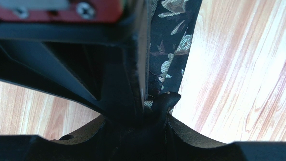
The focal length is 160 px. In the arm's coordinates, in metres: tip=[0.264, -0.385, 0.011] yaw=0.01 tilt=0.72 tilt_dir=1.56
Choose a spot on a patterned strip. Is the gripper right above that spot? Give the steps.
Patterned strip: at (169, 47)
Where the gripper would land: (136, 107)
Gap right in the image: about 0.029 m
Gap up in the image: about 0.057 m
Image right, in the arm's axes = (cos(yaw), sin(yaw)) = (cos(0.01), sin(0.01)) = (1.000, 0.010)
Image up, in the arm's axes = (-sin(yaw), cos(yaw)) = (-0.010, 1.000)
Move = gap right * image right + gap up * image up = 0.029 * (1.000, 0.010) + 0.057 * (-0.010, 1.000) = (0.028, 0.057) m
New position = tip + move = (0.264, -0.385) + (0.028, 0.057) = (0.292, -0.328) m
Length of the move = sqrt(0.028^2 + 0.057^2) = 0.064 m
Lined up (within 0.02 m)? 0.064 >= 0.02, so no
